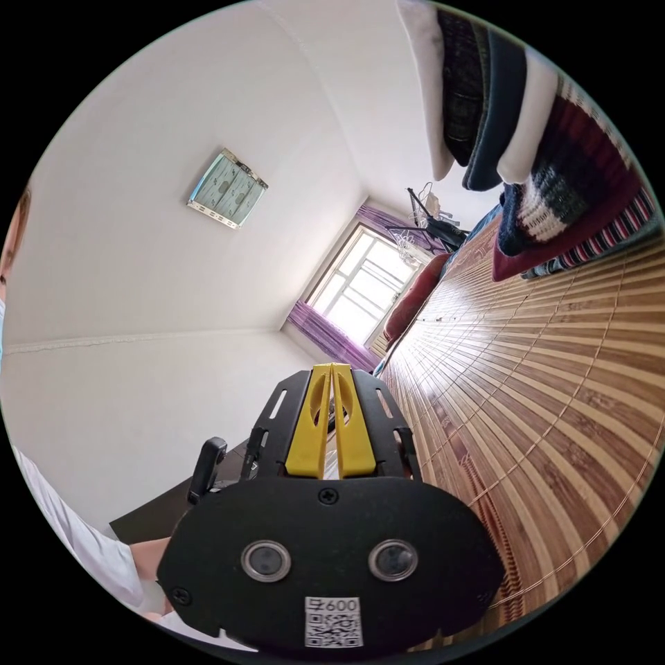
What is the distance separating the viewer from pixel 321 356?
4.52 metres

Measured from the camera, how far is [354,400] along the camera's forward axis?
0.09 metres

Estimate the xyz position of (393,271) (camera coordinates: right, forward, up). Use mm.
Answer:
(1275, 3831, 1485)

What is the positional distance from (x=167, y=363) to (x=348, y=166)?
4177 mm

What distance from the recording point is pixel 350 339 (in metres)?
4.23

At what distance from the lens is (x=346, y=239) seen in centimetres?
398.5

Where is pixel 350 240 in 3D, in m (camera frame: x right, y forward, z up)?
(0.395, 3.994, 2.246)

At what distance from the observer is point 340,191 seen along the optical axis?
2.95 metres

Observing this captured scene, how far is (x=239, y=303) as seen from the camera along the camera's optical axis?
308.4cm

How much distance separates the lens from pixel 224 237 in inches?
80.81

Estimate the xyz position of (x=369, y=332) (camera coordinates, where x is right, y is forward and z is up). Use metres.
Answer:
(0.795, 4.202, 0.217)

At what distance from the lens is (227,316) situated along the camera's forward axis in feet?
10.00

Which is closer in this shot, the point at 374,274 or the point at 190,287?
the point at 190,287

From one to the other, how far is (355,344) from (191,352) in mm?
3115

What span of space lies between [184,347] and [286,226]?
7.922 ft

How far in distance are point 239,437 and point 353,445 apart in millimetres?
2593

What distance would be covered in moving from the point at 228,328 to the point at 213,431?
1955 millimetres

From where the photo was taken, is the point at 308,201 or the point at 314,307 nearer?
the point at 308,201

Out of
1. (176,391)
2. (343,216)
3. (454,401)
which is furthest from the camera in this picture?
(343,216)

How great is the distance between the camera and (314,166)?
7.180 feet

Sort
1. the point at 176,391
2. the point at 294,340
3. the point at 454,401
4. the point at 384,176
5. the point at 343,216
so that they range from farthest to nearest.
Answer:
the point at 294,340 → the point at 343,216 → the point at 384,176 → the point at 176,391 → the point at 454,401

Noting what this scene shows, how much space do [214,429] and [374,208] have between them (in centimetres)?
487.0

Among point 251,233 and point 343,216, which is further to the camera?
point 343,216
